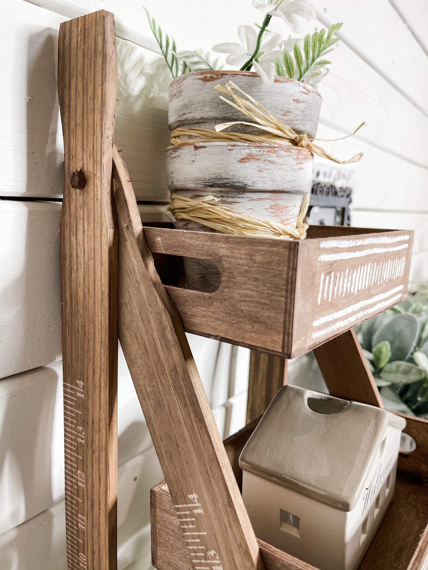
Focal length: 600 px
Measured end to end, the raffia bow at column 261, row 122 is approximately 0.134m.
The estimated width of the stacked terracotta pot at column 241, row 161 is 0.127m.
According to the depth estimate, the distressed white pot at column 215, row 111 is 0.425m from the camera.
